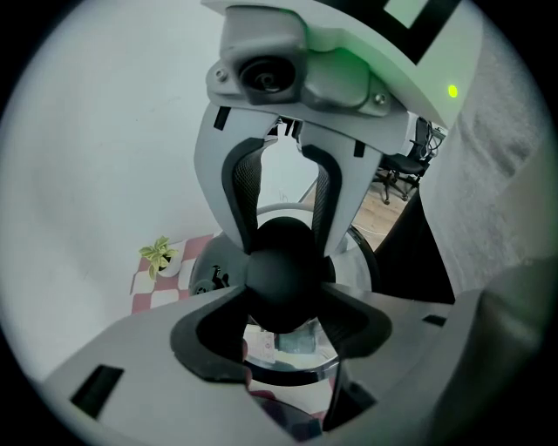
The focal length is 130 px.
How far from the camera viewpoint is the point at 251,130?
2.82 inches

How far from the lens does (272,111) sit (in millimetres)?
63

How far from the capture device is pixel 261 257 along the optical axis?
0.095 m

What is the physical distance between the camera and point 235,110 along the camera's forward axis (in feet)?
0.213

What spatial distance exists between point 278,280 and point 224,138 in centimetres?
10.3

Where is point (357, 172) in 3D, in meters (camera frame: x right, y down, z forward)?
(0.053, -0.034, 0.080)

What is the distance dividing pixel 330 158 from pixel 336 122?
23mm

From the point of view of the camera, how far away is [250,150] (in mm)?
79

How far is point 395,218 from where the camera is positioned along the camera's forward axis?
1178mm

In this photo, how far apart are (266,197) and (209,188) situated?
700 millimetres

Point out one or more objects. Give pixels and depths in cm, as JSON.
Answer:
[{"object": "white pot", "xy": [173, 264], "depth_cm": 23.2}]

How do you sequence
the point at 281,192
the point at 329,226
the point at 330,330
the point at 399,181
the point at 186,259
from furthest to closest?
the point at 399,181, the point at 281,192, the point at 186,259, the point at 329,226, the point at 330,330

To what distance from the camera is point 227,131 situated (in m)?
0.073

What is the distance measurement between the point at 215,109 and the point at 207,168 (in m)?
0.043

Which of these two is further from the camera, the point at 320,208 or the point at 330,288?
the point at 320,208

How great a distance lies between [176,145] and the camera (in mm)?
283

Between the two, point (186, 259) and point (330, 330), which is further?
point (186, 259)

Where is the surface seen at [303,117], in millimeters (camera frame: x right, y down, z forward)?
(14, -60, 64)
